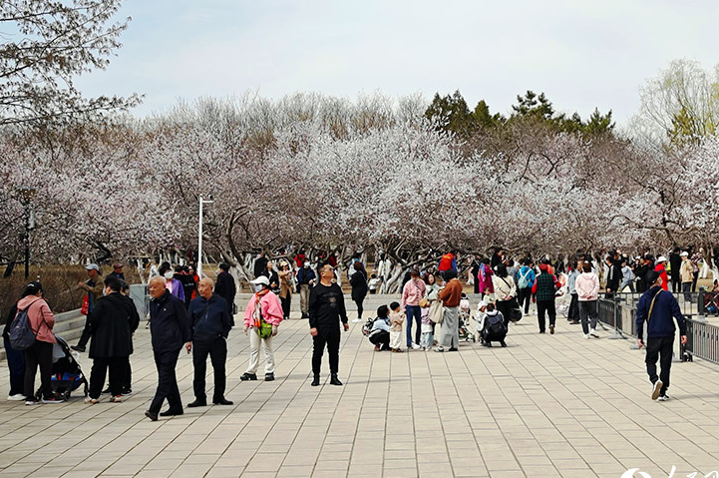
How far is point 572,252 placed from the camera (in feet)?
164

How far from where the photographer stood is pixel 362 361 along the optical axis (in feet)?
56.6

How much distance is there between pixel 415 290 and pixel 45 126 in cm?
828

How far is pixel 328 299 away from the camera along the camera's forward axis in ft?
44.6

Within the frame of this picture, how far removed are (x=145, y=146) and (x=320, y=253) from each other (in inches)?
634

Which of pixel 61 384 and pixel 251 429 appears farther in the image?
pixel 61 384

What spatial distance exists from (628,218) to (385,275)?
15.5 meters

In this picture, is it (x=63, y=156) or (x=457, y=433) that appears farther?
(x=63, y=156)

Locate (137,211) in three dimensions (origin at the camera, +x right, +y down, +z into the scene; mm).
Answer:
(-9552, -1202, 41595)

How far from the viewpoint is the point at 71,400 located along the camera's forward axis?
13072 millimetres

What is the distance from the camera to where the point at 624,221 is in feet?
159

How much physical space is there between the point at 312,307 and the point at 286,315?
1356 cm

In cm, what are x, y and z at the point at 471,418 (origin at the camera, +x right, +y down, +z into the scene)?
(127, 204, 1095)

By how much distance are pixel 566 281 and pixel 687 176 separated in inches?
791

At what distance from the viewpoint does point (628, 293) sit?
22.0 m

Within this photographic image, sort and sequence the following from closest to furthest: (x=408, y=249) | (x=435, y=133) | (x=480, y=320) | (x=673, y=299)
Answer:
(x=673, y=299), (x=480, y=320), (x=408, y=249), (x=435, y=133)

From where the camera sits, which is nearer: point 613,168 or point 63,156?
point 63,156

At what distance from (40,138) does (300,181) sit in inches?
1023

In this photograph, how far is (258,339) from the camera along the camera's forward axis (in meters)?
14.6

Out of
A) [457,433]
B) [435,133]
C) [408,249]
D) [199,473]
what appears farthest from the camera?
[435,133]

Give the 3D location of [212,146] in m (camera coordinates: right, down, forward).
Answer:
(-7.05, -4.47, 46.48)

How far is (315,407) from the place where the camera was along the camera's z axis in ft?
39.2

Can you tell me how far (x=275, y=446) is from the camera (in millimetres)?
9469
